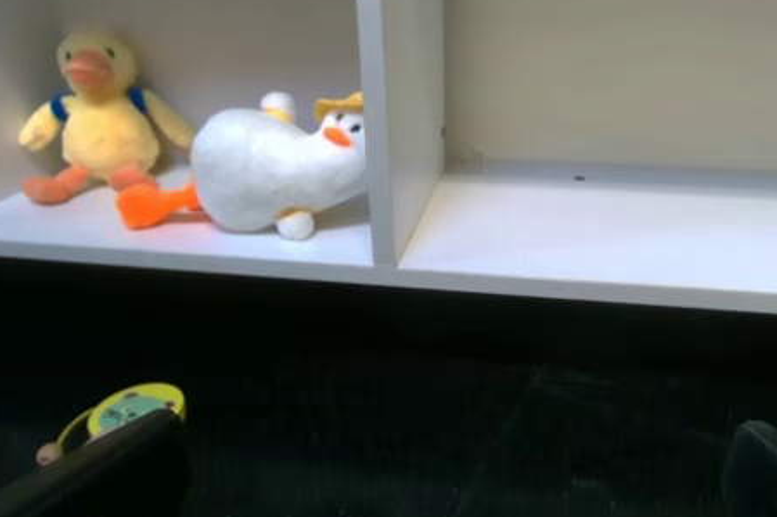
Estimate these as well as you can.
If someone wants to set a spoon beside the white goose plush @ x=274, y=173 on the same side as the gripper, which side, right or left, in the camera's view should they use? Right
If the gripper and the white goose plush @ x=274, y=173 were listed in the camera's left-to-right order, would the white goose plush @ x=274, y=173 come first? Yes
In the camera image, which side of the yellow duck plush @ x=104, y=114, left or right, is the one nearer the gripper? Right
